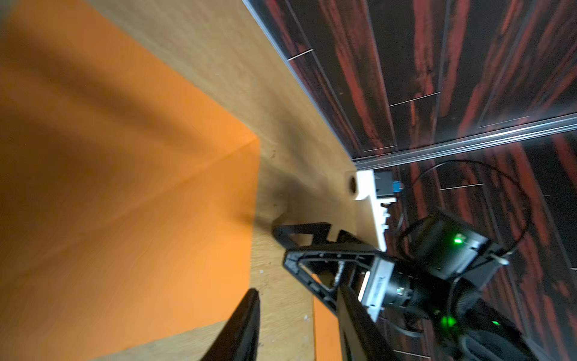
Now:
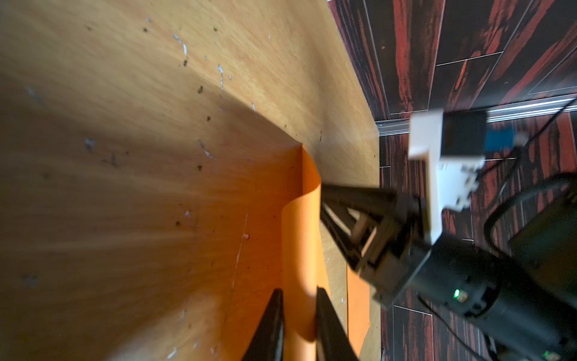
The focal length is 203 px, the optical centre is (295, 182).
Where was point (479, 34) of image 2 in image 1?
[413, 79]
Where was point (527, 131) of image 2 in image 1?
[486, 160]
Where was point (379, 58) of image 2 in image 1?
[340, 102]
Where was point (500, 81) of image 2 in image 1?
[448, 117]
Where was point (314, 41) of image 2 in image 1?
[268, 83]
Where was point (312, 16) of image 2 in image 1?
[266, 66]
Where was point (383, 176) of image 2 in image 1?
hidden
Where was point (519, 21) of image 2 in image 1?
[440, 68]
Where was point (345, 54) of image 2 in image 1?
[306, 97]
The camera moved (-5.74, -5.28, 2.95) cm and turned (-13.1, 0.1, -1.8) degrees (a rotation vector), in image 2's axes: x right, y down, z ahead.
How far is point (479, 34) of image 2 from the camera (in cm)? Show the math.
In image 1: (413, 79)
Lens distortion: small, but non-square pixels can throw off triangulation
Depth by eye ≈ 35.7 cm
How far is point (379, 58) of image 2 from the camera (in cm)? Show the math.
In image 1: (340, 102)
Lens distortion: small, but non-square pixels can throw off triangulation
Depth by eye ≈ 43.5 cm
